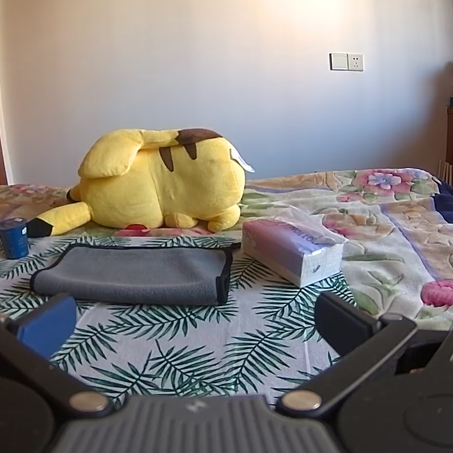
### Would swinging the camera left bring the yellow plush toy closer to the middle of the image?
yes

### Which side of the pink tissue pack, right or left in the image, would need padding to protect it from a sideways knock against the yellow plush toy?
left

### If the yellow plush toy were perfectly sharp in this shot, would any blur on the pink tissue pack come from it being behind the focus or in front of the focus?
in front of the focus

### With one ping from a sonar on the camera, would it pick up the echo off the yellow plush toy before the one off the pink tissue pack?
no

